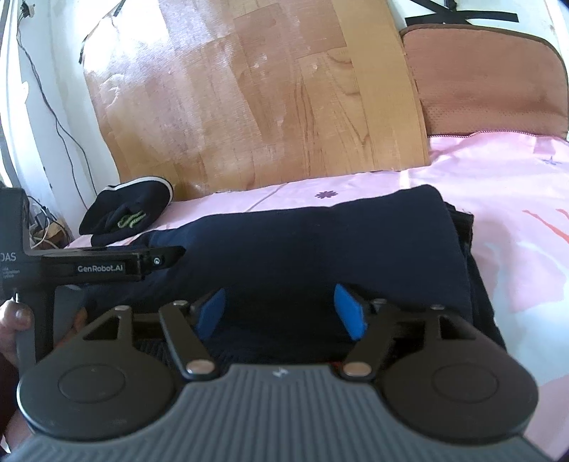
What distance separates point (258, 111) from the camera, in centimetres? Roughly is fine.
40cm
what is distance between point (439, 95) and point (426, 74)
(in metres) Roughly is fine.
0.03m
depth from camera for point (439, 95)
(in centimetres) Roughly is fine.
27cm
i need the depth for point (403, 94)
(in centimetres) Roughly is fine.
29cm
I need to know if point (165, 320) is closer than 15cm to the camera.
yes
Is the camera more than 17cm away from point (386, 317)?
no
